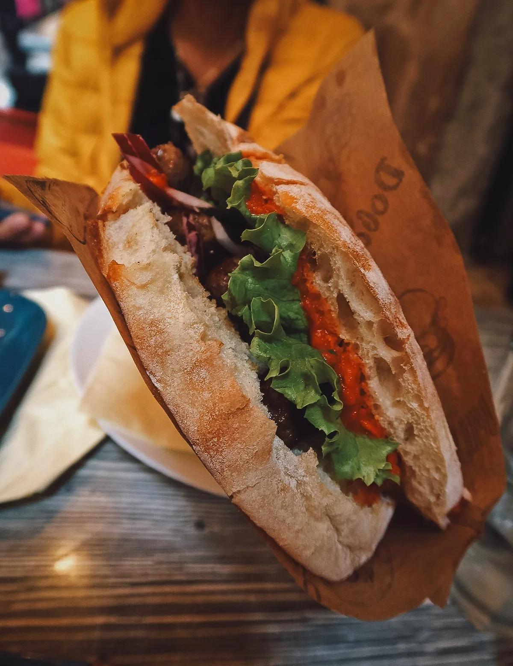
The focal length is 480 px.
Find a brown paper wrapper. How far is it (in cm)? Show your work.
Pixel: (423, 296)
Edge pixels: (319, 89), (443, 600)
Apparent size = √((443 − 319)² + (600 − 89)²) = 526 px
True size ≈ 23.1 cm
Distance from the camera = focal length × true size / apparent size = 480 × 23.1 / 526 = 21.1 cm
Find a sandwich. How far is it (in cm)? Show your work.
Pixel: (275, 342)
Edge pixels: (135, 136), (385, 529)
Apparent size = √((385 − 135)² + (529 − 136)²) = 466 px
True size ≈ 17.8 cm
Distance from the camera = focal length × true size / apparent size = 480 × 17.8 / 466 = 18.3 cm
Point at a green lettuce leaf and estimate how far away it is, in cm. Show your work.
Pixel: (288, 324)
Edge pixels: (208, 151), (368, 484)
Apparent size = √((368 − 208)² + (484 − 151)²) = 369 px
True size ≈ 14.1 cm
Distance from the camera = focal length × true size / apparent size = 480 × 14.1 / 369 = 18.3 cm
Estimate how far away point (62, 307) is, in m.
0.289
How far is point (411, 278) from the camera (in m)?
0.216
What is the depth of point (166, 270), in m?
0.176
